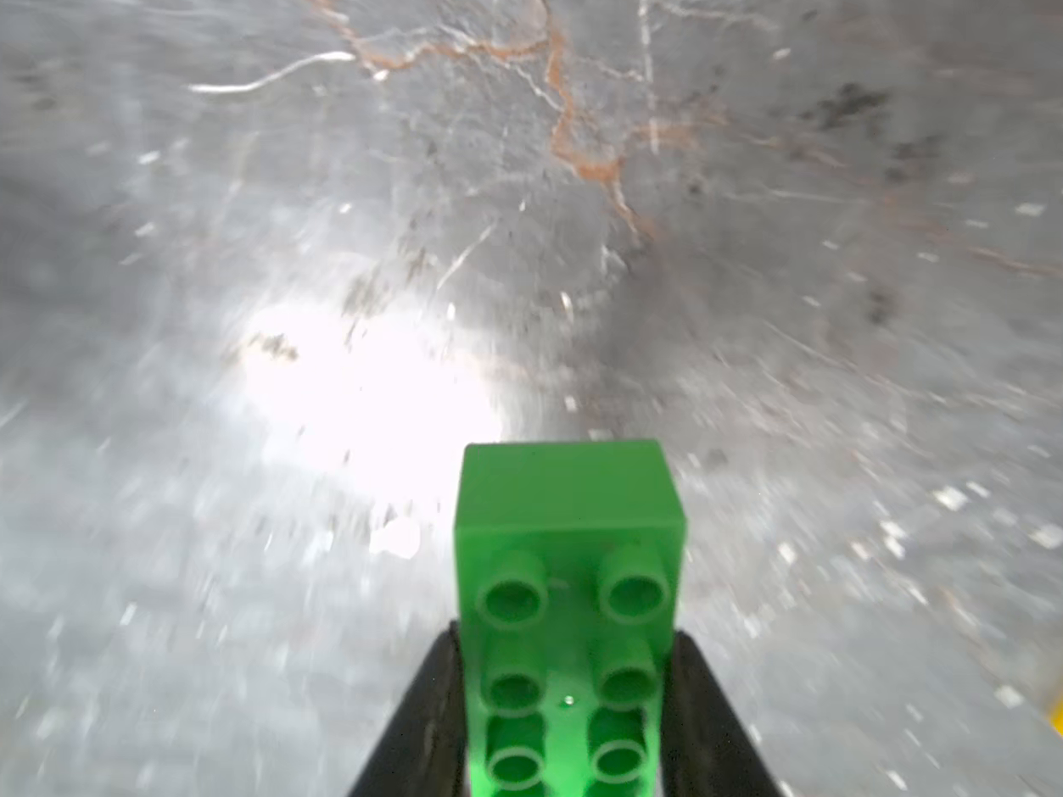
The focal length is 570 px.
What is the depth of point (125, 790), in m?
0.18
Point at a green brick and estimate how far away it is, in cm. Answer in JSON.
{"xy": [568, 529], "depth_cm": 7.6}
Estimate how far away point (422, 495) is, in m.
0.15
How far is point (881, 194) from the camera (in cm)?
13.1
